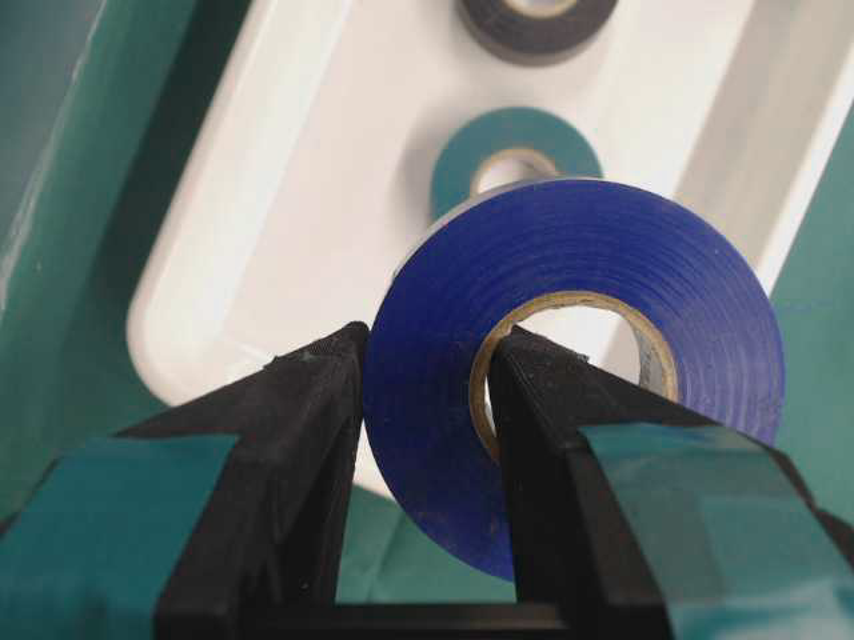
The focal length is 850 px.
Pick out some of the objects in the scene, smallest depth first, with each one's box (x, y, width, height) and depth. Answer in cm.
teal tape roll: [431, 107, 171, 112]; 34.2 cm
white plastic tray: [128, 0, 726, 404]; 36.5 cm

